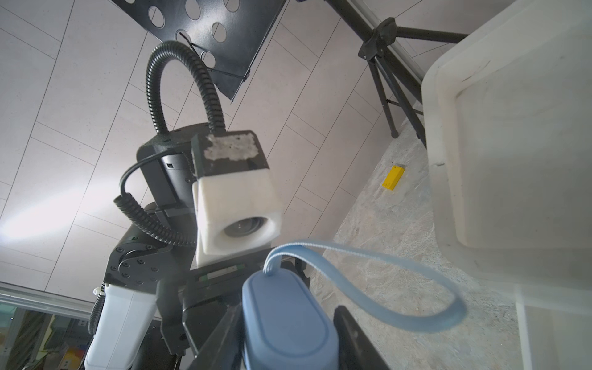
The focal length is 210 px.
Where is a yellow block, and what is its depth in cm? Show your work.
Pixel: (395, 174)
Opposite edges: (387, 188), (399, 166)
Span in pixels = √((399 − 387)² + (188 − 166)²) = 25 px
Physical span ≈ 6.5 cm
Distance from the camera = focal length × physical span / span in pixels = 210 × 6.5 / 25 = 54.6 cm
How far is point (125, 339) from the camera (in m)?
0.253
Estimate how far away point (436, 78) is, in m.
0.212
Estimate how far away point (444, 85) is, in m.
0.214
